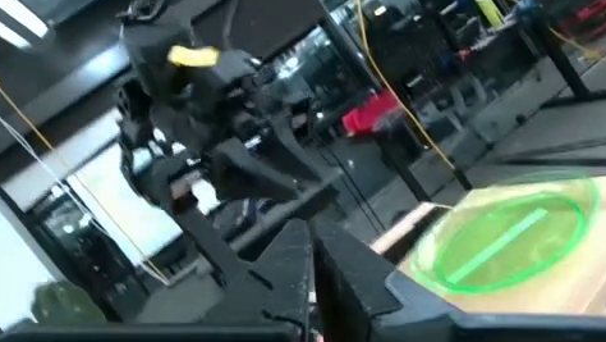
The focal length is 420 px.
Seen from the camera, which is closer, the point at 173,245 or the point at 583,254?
the point at 583,254

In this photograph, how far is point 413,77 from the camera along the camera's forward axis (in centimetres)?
242.9

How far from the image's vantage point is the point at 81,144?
3.14m

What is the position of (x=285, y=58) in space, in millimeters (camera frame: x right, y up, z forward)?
(-150, 929, 3409)

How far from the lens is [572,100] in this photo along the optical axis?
3237 mm

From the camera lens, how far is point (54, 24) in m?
2.85

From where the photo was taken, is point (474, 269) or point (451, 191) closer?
point (474, 269)

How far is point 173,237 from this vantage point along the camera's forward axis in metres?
3.15

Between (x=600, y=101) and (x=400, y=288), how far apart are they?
11.492 feet

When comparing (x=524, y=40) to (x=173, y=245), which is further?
(x=524, y=40)

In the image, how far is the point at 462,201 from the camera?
476 mm

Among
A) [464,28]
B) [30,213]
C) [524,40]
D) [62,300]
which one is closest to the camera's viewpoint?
[62,300]

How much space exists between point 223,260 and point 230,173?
0.38 metres

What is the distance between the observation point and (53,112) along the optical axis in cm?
305.9

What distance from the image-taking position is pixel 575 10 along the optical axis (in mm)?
3698

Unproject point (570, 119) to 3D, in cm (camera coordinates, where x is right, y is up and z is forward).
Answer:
(181.0, 34.9, 294.4)

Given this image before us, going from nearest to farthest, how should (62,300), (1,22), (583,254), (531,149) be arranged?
(583,254), (62,300), (1,22), (531,149)

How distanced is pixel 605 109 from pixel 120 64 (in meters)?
3.38

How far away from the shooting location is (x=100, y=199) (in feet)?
10.07

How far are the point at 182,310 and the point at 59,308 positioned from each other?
69.5cm

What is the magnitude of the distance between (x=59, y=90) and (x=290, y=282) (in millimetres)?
3582

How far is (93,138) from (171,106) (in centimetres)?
314.9

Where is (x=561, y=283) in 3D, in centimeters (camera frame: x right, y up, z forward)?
(17.0, -7.4, 28.6)
